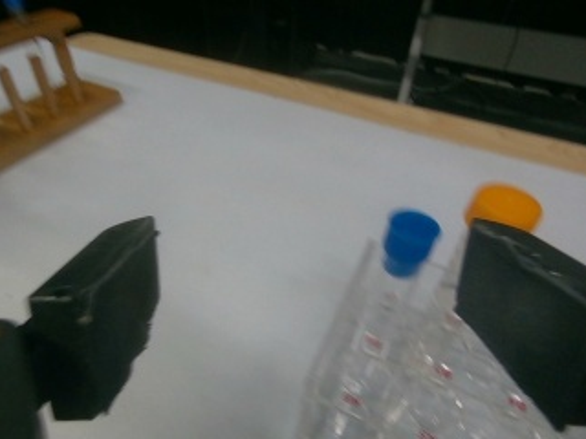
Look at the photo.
**Distance of the orange cap at <504, 205> from the lens? Use cm.**
13

**Estimate the distance between the camera and pixel <178, 176>. Use cm.**
33

**Not the pixel distance, the real one: how far is pixel <165, 171> from the orange cap at <504, 205>? Use cm.**
27

